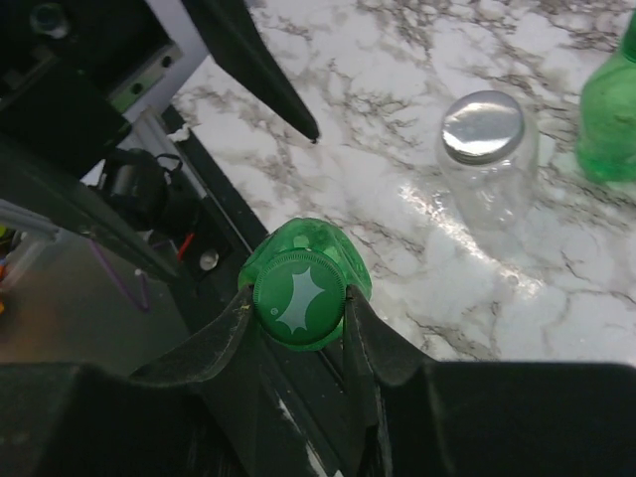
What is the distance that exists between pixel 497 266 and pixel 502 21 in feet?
0.913

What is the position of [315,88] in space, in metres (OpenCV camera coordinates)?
(-0.007, -0.206, 0.529)

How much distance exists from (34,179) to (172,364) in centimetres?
10.4

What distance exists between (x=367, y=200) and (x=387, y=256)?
0.235 feet

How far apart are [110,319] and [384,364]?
2.009 ft

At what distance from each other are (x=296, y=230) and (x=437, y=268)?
0.821 ft

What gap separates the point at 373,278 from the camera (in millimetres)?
406

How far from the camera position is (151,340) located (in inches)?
20.86

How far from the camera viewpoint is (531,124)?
266mm

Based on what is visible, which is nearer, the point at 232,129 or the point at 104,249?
the point at 232,129

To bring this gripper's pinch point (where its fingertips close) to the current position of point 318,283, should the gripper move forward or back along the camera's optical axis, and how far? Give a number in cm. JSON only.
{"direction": "back", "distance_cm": 3.0}

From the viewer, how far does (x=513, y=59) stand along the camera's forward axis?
405 mm

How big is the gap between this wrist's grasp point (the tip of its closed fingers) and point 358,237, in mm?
285

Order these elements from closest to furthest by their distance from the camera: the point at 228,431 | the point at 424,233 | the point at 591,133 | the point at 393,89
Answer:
the point at 228,431
the point at 591,133
the point at 424,233
the point at 393,89

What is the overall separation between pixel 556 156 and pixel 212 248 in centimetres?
40.8

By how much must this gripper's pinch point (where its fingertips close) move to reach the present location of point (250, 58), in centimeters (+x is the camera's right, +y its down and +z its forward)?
(-2.2, -9.3, 0.7)

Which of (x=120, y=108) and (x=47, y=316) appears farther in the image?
(x=47, y=316)

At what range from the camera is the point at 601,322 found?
0.303 meters

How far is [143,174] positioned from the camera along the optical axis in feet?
1.486

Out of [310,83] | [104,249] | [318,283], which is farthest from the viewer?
[104,249]

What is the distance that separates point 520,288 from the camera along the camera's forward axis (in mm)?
338

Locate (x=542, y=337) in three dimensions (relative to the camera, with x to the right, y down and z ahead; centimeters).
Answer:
(18.3, 8.0, 32.0)

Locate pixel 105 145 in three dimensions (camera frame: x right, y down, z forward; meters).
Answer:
(-0.104, -0.046, 0.188)

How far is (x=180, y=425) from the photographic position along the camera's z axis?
5.3 cm

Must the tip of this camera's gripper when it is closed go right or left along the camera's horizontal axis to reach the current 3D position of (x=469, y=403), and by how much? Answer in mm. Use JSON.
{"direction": "right", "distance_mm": 18}

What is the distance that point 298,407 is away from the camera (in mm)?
401

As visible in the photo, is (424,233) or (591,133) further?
(424,233)
